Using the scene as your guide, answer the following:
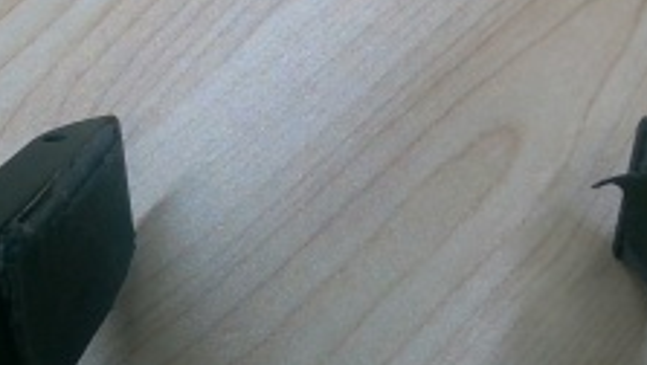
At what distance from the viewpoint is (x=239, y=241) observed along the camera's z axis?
0.102 meters

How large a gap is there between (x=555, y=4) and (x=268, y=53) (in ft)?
0.185

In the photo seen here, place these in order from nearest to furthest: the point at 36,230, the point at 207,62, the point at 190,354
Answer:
1. the point at 36,230
2. the point at 190,354
3. the point at 207,62

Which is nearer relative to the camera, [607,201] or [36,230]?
[36,230]

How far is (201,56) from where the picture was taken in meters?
0.116

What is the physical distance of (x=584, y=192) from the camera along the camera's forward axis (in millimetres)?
105

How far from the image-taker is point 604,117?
111mm

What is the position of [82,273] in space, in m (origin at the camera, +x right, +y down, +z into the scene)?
(-0.028, 0.011, 0.073)

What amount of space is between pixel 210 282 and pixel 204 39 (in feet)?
0.153

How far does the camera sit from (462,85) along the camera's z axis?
0.113 meters

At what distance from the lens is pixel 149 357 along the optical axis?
0.095m

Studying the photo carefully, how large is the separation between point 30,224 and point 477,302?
0.215 ft

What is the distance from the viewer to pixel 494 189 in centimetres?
10.6

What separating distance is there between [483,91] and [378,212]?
0.030 metres

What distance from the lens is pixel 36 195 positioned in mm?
67

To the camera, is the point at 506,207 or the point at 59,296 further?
the point at 506,207

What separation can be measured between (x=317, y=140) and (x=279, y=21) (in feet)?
0.086

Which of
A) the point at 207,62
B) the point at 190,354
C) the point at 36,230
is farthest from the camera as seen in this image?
the point at 207,62

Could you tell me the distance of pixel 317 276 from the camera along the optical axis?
0.100 meters

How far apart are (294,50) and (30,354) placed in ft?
0.239

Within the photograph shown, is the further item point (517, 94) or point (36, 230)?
point (517, 94)

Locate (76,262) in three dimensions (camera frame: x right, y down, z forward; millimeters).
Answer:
(-28, 9, 72)

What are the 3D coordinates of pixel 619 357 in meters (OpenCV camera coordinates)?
(0.045, 0.026, 0.095)
